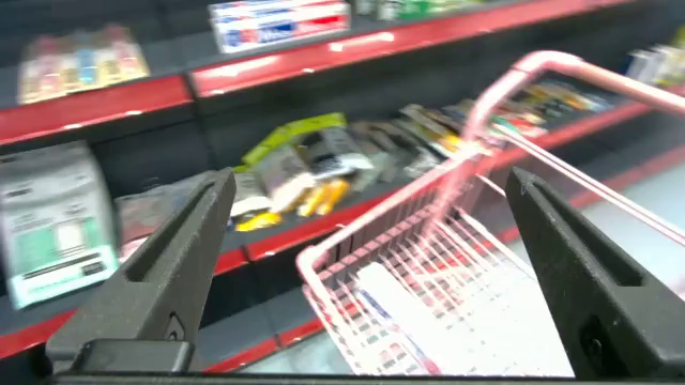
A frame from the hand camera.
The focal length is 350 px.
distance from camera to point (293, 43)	57 cm
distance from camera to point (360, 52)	61 cm
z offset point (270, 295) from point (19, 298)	45 cm
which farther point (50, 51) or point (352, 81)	Point (352, 81)
